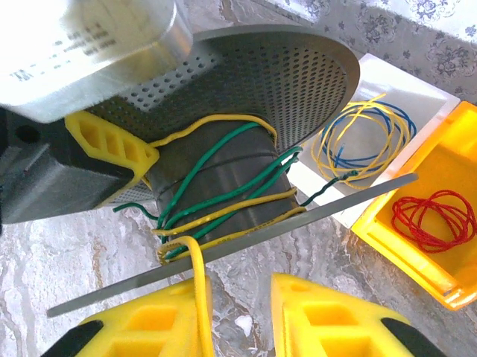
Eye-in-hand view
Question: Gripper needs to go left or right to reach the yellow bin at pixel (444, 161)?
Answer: Confirmed: right.

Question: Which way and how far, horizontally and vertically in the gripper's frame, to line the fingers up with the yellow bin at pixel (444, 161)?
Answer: The gripper should go 25.9 centimetres to the right and 6.4 centimetres down.

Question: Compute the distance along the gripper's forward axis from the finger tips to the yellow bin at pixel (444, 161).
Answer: Roughly 26.8 centimetres.

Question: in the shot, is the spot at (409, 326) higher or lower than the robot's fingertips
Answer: The spot at (409, 326) is lower in the shot.

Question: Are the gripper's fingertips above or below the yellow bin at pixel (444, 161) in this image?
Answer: In the image, the gripper's fingertips are below the yellow bin at pixel (444, 161).

